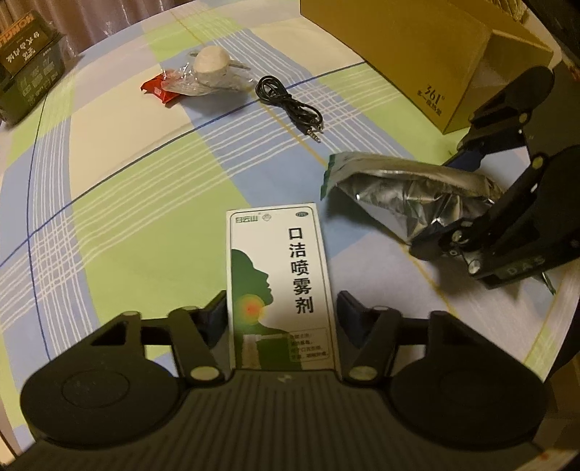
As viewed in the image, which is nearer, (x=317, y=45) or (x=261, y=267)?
(x=261, y=267)

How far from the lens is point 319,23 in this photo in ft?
1.05

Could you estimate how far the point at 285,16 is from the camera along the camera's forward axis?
1.092 ft

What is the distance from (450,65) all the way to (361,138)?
0.12 m

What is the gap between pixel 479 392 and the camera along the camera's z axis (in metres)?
0.05

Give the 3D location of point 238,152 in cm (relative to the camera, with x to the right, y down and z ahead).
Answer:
(-4.4, -7.5, 22.3)

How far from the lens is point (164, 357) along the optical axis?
14.8cm

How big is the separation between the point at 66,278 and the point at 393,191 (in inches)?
9.59

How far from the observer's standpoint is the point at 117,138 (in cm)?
21.5

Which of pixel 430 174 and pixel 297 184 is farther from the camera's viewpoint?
pixel 297 184

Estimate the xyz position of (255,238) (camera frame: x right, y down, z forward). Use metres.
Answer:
(-0.020, -0.001, 0.159)

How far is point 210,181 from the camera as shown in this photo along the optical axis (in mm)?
209

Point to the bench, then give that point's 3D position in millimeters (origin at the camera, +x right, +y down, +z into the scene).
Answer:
(145, 203), at (-115, -30, 196)

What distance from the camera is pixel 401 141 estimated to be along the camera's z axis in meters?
0.23

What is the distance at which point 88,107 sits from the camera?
0.23 metres

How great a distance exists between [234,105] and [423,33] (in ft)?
0.69

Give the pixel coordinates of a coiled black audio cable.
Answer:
[290, 105]

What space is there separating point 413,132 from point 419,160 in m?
0.04

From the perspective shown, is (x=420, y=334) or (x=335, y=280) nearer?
(x=420, y=334)

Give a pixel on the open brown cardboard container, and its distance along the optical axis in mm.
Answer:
(410, 44), 211 mm
